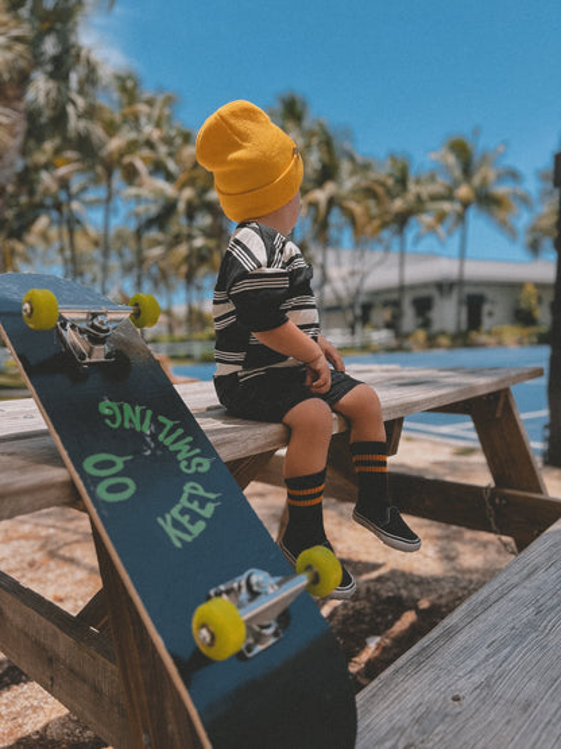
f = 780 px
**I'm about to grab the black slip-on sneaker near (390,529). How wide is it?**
around 5.8 centimeters

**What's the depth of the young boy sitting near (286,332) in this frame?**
around 126.6 centimeters

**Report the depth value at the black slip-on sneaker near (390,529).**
around 139.7 centimeters

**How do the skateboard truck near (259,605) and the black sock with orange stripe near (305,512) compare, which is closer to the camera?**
the skateboard truck

